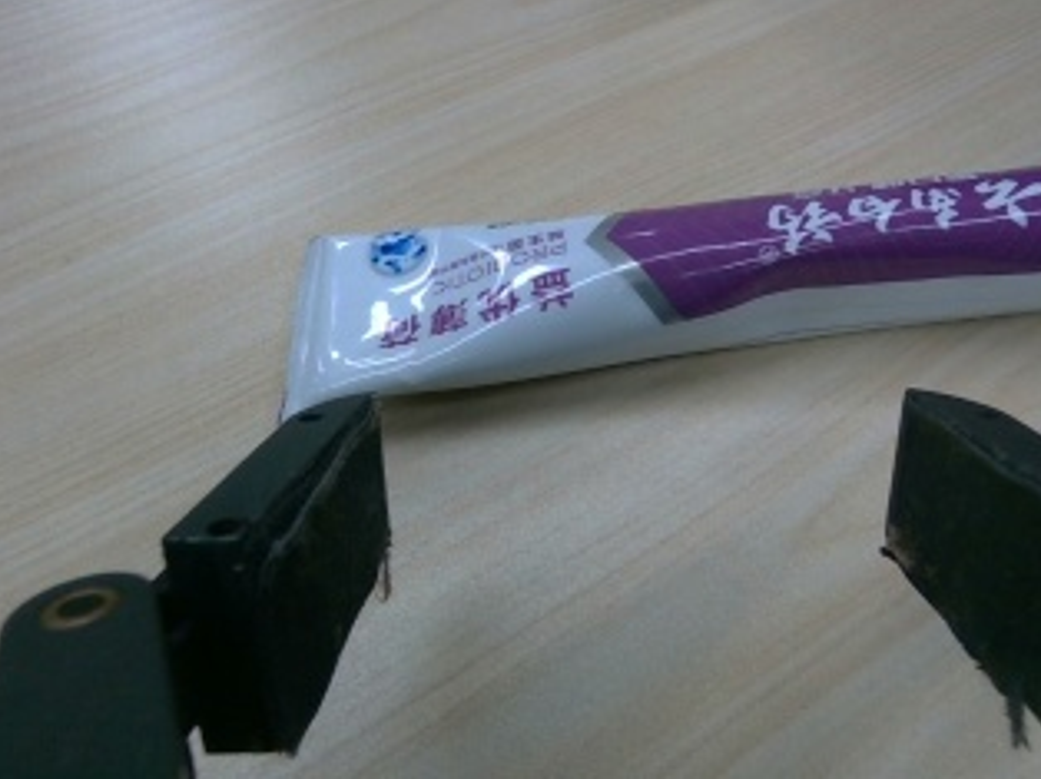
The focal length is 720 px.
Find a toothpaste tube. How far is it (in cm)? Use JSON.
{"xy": [445, 306], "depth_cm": 14.2}
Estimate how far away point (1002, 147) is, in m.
0.189
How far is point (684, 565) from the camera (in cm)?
13.1
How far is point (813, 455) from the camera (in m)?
0.142
